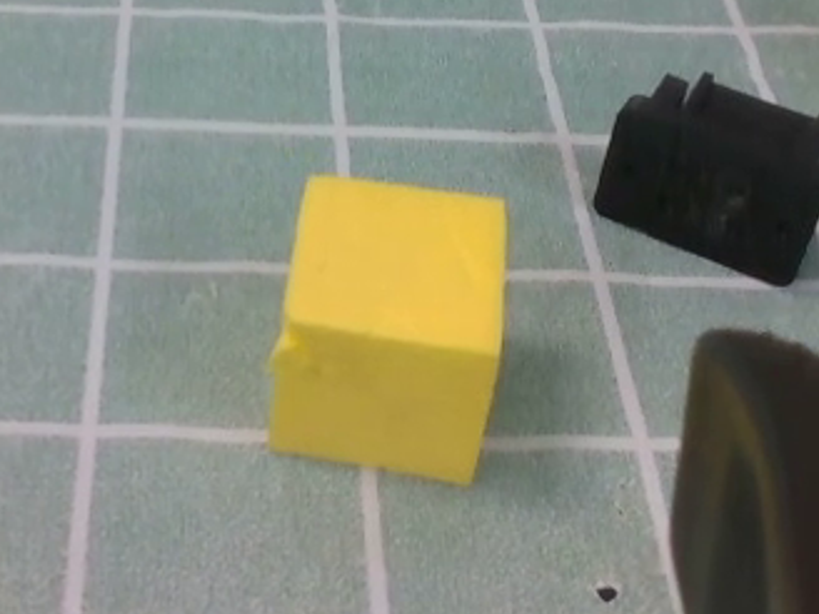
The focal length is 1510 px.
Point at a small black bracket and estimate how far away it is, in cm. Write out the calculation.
Location: (715, 180)
Edges: (687, 251), (746, 94)
Apparent size = sqrt((746 - 687)^2 + (251 - 94)^2) = 168 px
Real size: about 3.3 cm
Distance = focal length * real size / apparent size = 1510 * 3.3 / 168 = 29.7 cm
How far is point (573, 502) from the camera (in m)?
0.26
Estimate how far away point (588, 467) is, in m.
0.26
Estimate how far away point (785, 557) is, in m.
0.08
